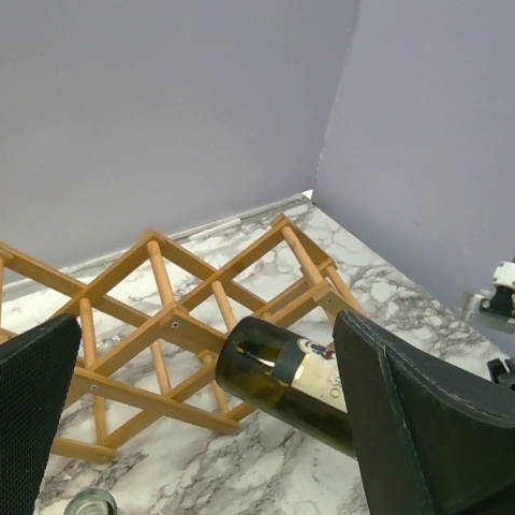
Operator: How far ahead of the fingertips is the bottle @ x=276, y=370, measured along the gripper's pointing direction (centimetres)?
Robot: 9.5 cm
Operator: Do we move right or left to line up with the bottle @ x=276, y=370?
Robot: Right
